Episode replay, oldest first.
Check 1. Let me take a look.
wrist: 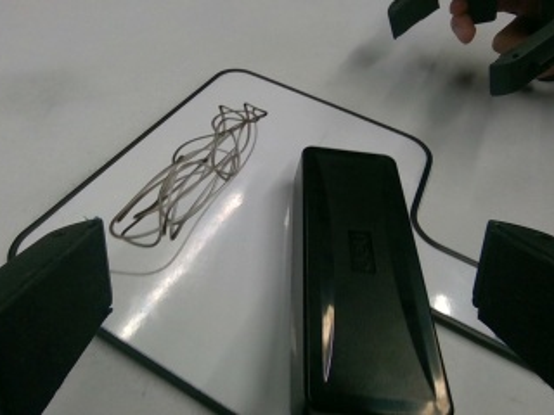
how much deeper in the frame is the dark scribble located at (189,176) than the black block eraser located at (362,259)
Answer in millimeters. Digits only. 55
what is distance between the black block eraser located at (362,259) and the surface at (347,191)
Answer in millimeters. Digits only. 37
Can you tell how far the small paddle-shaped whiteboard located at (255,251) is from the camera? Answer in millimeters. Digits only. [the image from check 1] 184
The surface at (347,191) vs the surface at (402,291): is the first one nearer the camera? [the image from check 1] nope
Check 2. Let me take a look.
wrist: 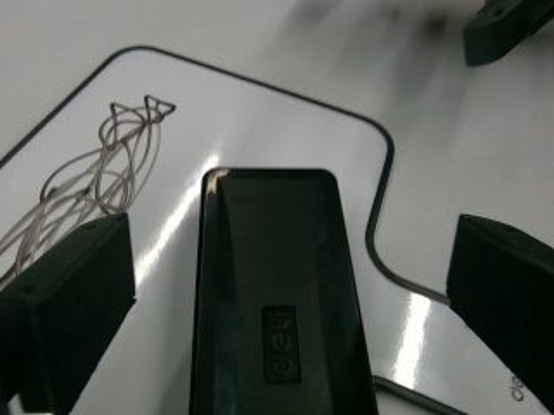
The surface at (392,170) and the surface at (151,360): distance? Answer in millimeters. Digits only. 135
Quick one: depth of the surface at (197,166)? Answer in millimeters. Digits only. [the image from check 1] 214
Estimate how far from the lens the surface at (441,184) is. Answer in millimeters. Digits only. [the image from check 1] 239
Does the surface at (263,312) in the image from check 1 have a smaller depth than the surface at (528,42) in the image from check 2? yep
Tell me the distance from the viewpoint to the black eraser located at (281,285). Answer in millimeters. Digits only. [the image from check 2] 112
